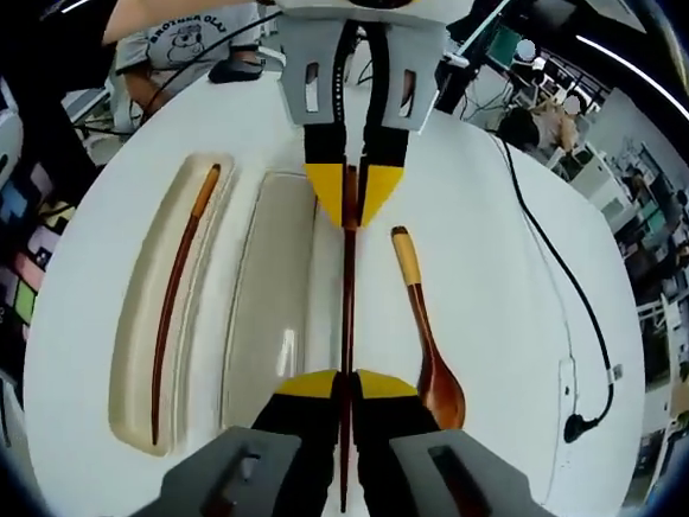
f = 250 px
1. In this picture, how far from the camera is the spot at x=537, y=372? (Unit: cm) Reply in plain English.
Close to 17.5cm.
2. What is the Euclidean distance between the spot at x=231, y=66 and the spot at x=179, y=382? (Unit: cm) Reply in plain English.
44.4cm or so.
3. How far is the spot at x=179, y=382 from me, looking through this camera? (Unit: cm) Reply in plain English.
It's roughly 12.1cm from the lens.
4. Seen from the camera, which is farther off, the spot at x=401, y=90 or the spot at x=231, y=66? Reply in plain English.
The spot at x=231, y=66 is farther.
